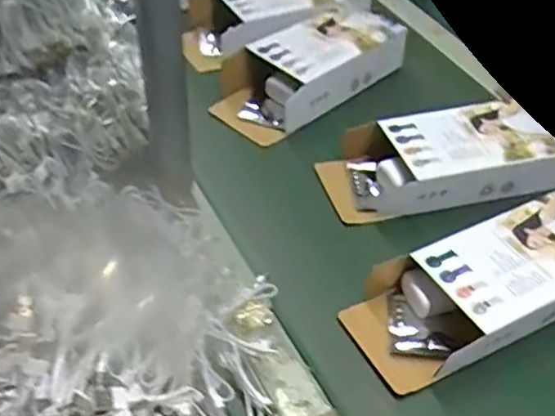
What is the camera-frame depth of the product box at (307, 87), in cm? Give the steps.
Edge pixels: (220, 119), (388, 19)
Physical size parallel to the image plane ≈ 23.6 cm
Size in the image = √((388 − 220)² + (119 − 19)²) = 196 px
Focal length ≈ 610 px
Depth = focal length × physical size ÷ size in the image = 610 × 23.6 ÷ 196 = 73.4 cm
